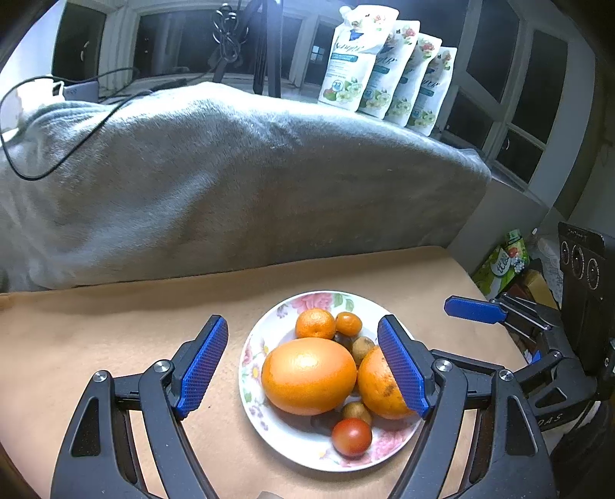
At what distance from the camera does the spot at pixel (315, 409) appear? 144 millimeters
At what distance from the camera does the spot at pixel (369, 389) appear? 157 millimeters
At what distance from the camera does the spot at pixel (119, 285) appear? 211 millimeters
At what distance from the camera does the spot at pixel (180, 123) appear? 141 millimeters
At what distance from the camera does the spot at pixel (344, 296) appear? 250 millimeters
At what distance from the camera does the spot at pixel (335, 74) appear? 316 millimeters
